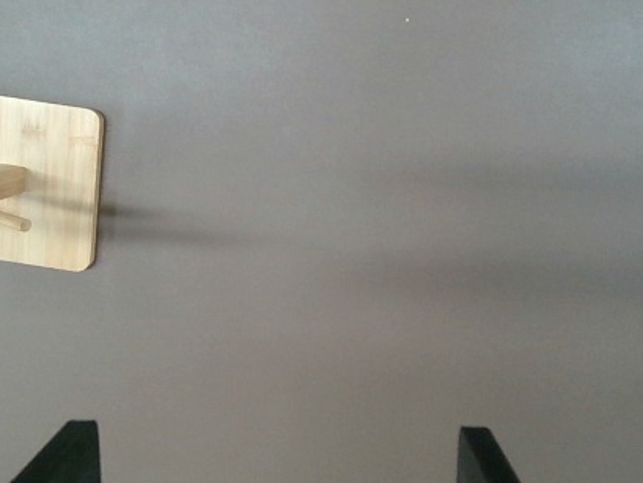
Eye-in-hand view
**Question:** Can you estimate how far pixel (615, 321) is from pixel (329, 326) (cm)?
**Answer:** approx. 29.2 centimeters

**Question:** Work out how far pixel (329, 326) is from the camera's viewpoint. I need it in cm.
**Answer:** approx. 62.5 centimeters

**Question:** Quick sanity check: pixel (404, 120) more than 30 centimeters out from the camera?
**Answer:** yes

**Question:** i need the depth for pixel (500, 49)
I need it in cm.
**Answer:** approx. 56.3 centimeters

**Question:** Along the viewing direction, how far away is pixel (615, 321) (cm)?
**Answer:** approx. 62.3 centimeters

